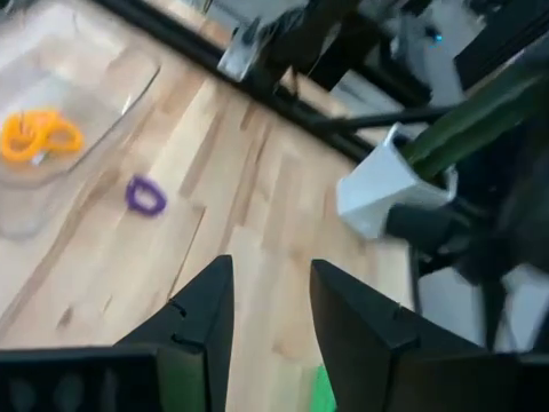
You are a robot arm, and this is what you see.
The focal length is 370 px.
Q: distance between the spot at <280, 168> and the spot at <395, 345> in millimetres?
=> 583
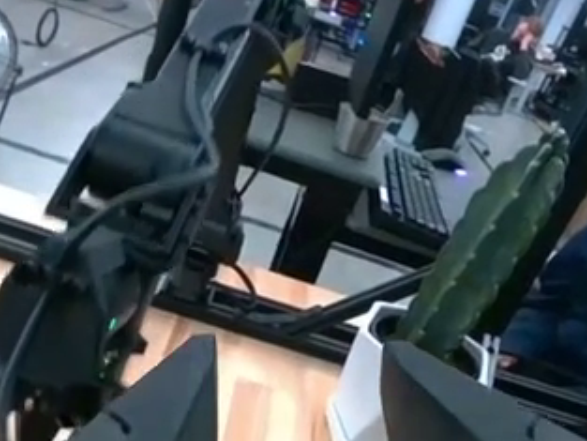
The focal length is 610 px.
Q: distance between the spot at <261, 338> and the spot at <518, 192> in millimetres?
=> 394
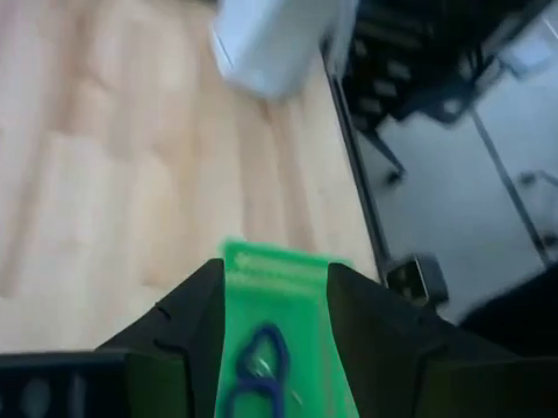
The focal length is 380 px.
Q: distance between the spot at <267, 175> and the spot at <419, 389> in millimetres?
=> 351
